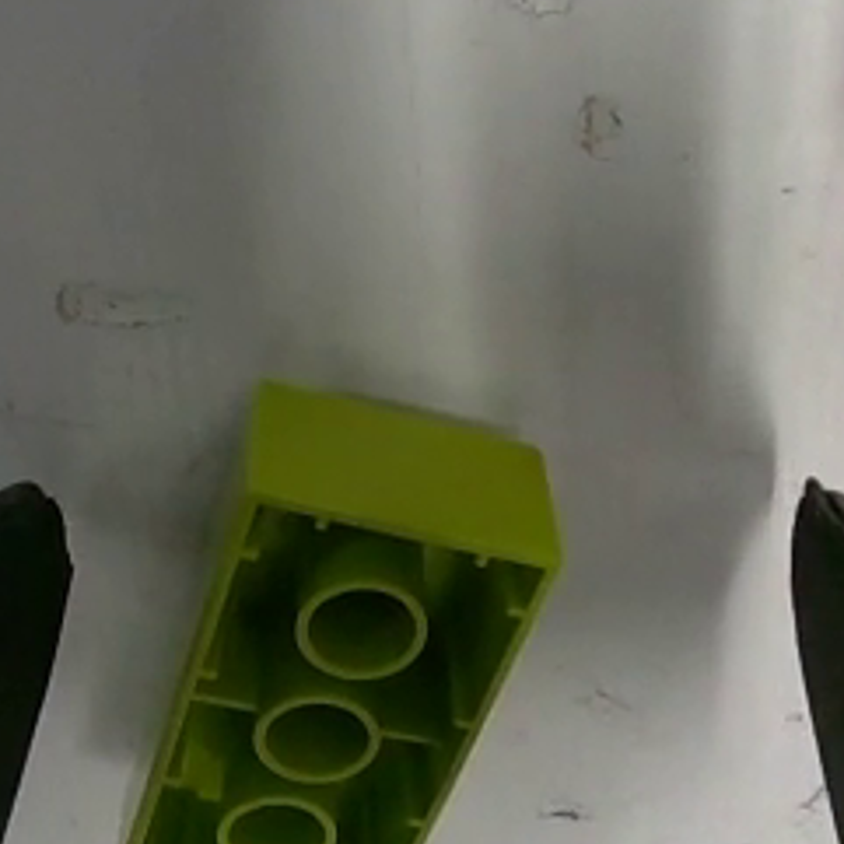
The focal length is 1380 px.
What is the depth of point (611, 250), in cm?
14.3
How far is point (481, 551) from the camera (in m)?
0.131
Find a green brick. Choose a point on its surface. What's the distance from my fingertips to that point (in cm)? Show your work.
Where the fingertips would meet: at (426, 517), depth ~ 14.9 cm
Green brick: at (393, 537), depth ~ 13.7 cm
Forward = object depth - fingertip depth = 13.7 - 14.9 = -1.2 cm
Right of the fingertips ~ -0.3 cm
Down from the fingertips ~ 0.1 cm
Distance = sqrt(forward**2 + right**2 + down**2) = sqrt((-1.2)**2 + (-0.3)**2 + 0.1**2) = 1.2 cm
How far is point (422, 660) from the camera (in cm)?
14.9
